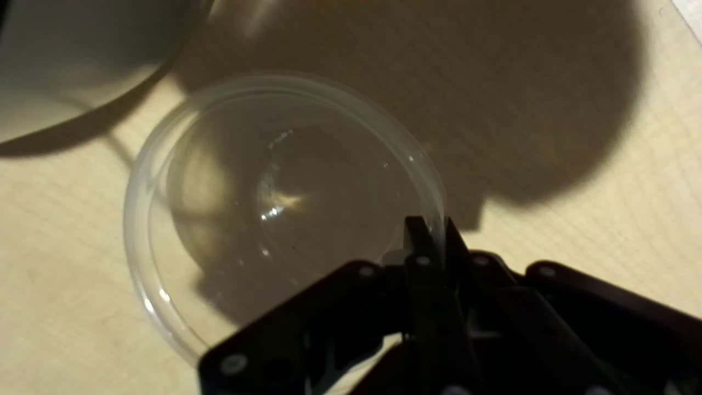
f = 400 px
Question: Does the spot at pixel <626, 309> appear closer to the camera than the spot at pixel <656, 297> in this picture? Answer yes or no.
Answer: Yes

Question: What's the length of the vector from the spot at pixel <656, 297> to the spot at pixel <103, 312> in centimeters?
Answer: distance from the spot at pixel <656, 297> to the spot at pixel <103, 312> is roughly 37.3 centimetres

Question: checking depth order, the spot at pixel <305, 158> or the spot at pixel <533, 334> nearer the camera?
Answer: Depth-wise, of the spot at pixel <305, 158> and the spot at pixel <533, 334>, the nearer is the spot at pixel <533, 334>.

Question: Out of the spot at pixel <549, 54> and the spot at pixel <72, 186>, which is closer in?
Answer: Of the spot at pixel <549, 54> and the spot at pixel <72, 186>, the lower depth value goes to the spot at pixel <549, 54>.

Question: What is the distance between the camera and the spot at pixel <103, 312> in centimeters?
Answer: The spot at pixel <103, 312> has a depth from the camera of 28.0 centimetres.

